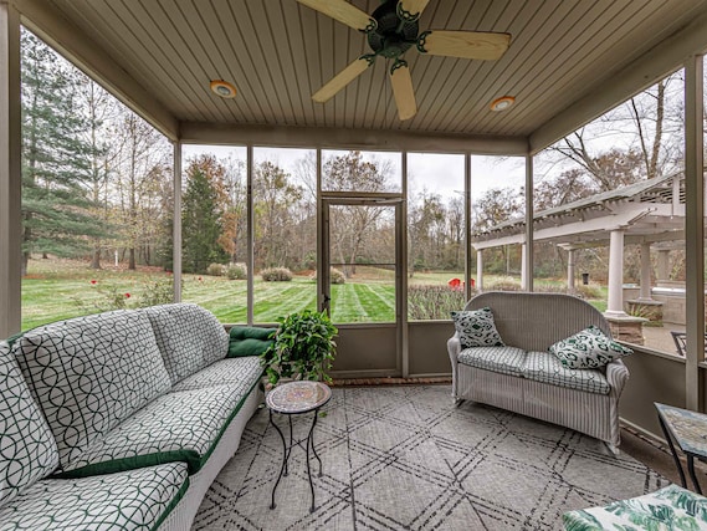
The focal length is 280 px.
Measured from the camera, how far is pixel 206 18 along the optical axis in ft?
5.85

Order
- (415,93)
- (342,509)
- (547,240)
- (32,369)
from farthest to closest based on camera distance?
1. (547,240)
2. (415,93)
3. (342,509)
4. (32,369)

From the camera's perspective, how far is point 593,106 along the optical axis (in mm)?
2556

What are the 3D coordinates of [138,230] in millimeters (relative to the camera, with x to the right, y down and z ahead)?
(-1997, -327, 2625)

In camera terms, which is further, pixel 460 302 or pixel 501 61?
pixel 460 302

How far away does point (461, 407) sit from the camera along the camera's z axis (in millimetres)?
2615

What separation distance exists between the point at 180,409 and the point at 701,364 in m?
3.25

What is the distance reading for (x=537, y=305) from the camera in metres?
2.72

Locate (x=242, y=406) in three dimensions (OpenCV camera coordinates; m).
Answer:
(-0.77, 0.98, 1.96)

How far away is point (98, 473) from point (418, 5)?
2.51 meters

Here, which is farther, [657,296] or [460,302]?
[460,302]

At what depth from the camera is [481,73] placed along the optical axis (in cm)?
228

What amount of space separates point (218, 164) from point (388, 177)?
198 centimetres

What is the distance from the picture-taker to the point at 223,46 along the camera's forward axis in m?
2.02

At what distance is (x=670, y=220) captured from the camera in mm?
2043

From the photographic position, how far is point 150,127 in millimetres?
2733

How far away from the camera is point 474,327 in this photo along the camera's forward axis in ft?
8.90

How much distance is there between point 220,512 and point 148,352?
101 centimetres

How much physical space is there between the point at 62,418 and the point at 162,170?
244 cm

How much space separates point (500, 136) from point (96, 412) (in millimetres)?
4314

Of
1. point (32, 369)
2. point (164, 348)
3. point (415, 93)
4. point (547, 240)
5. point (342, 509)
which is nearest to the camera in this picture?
point (32, 369)

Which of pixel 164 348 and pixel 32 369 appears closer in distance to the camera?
pixel 32 369

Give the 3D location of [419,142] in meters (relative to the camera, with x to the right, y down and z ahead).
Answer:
(0.80, -1.48, 3.36)
